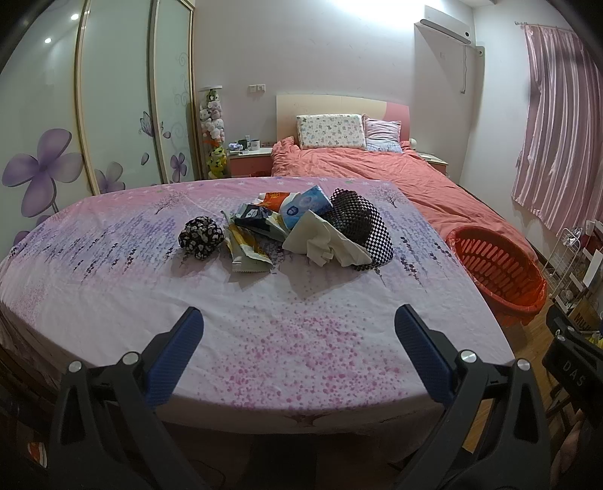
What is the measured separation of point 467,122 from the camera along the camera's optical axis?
2171 mm

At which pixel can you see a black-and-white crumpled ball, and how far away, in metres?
(200, 236), 0.314 metres

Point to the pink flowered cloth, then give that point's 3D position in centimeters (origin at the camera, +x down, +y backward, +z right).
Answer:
(113, 287), at (6.3, -26.8, -28.8)

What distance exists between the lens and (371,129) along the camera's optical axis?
2.087 meters

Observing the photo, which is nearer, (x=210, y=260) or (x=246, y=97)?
(x=210, y=260)

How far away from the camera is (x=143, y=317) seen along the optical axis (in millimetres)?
233

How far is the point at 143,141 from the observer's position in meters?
1.199

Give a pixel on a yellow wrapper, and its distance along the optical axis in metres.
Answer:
[247, 251], 0.311 metres

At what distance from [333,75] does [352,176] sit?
4.528 feet

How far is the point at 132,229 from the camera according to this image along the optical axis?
40.7cm

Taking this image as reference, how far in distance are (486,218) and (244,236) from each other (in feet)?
4.525

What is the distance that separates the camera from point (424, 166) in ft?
5.799

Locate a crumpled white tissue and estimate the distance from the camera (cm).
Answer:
(324, 241), 29.4 cm

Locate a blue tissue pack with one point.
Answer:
(305,205)

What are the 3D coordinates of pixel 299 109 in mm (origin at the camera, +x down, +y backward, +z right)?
(-1358, -2025, -5)

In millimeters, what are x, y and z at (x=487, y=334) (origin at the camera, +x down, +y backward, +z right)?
(114, -212, 243)

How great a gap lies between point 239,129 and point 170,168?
0.895m

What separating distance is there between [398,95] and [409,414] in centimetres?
280.7

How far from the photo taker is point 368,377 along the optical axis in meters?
0.190

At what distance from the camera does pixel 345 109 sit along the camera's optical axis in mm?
2049

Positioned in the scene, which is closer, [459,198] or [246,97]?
[459,198]

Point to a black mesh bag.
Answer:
(358, 219)

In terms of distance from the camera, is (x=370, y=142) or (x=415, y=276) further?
(x=370, y=142)
